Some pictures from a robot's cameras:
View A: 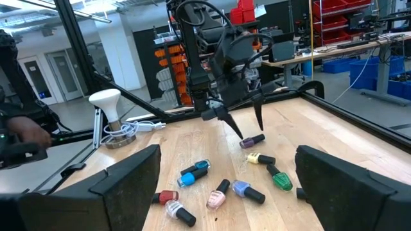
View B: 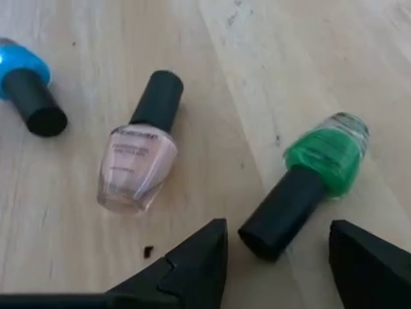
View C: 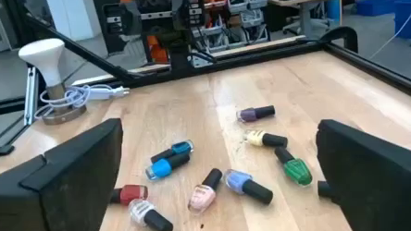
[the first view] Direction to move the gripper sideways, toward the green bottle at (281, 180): right.
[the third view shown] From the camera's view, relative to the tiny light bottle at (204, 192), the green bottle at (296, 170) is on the right.
